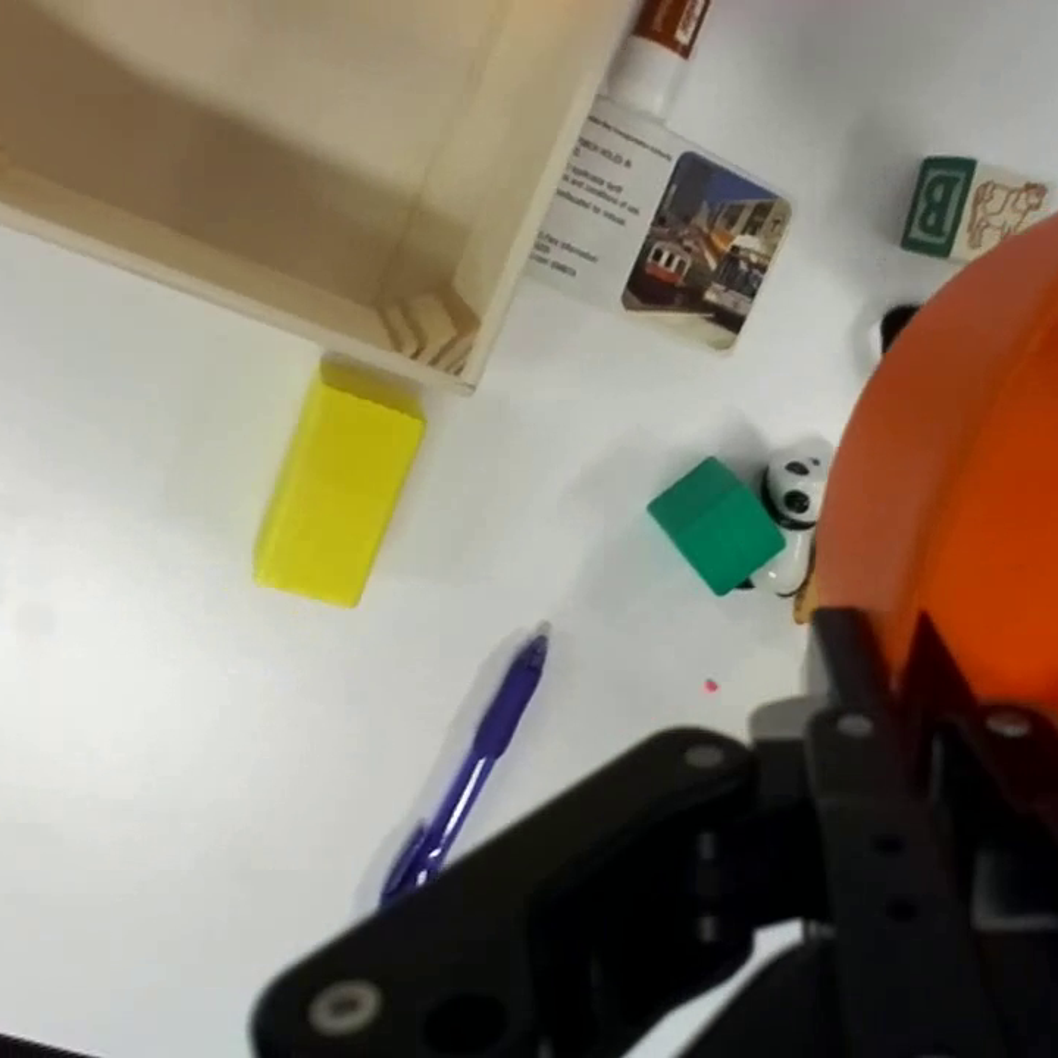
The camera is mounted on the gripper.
To fit around the green block at column 710, row 516, the fingers should spread 29 mm.
Checking the yellow block at column 357, row 428 against the purple pen at column 462, row 788, the one with less depth is the yellow block.
